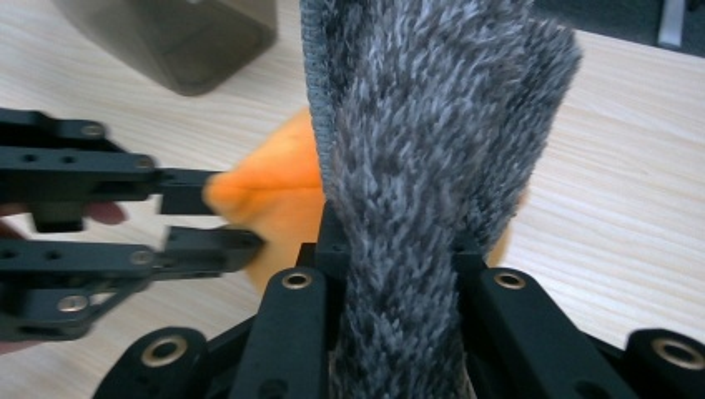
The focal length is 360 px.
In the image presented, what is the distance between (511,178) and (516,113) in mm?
17

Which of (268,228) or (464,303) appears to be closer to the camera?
(464,303)

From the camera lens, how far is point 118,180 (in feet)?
0.45

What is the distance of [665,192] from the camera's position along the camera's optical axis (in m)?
0.27

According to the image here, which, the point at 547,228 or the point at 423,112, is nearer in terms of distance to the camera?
the point at 423,112

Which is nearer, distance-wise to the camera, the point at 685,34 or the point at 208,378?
the point at 208,378

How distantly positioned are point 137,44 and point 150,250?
0.23 meters

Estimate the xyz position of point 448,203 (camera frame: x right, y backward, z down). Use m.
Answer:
(0.020, -0.073, 0.001)

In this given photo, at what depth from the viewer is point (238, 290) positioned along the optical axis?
0.23 m

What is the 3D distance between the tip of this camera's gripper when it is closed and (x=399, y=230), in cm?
4.1

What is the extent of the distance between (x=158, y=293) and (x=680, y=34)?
1912mm

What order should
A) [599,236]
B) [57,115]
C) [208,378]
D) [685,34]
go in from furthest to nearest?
1. [685,34]
2. [57,115]
3. [599,236]
4. [208,378]

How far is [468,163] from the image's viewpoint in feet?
0.24

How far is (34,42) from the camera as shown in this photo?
36.4 cm

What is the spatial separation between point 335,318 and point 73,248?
0.09m

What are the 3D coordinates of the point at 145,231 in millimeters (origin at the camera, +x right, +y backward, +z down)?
(-146, -254, 23)

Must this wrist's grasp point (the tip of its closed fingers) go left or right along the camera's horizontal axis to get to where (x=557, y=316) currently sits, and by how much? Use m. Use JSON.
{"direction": "right", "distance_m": 0.026}

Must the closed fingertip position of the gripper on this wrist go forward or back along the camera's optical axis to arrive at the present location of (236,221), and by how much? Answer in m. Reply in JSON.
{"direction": "forward", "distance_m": 0.019}

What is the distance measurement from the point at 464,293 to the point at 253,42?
330 millimetres

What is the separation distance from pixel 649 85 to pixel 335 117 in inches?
14.99

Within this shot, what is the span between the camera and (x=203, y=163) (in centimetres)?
28.5

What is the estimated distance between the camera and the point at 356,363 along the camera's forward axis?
0.233 ft

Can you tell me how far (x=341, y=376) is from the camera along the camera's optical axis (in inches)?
2.87

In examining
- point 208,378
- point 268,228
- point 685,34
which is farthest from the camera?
point 685,34

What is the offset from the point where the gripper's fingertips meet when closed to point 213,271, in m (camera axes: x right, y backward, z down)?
(-0.061, -0.023, 0.021)

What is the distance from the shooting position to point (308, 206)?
0.12 m

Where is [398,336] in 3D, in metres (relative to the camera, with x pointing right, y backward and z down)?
(0.009, -0.069, 0.026)
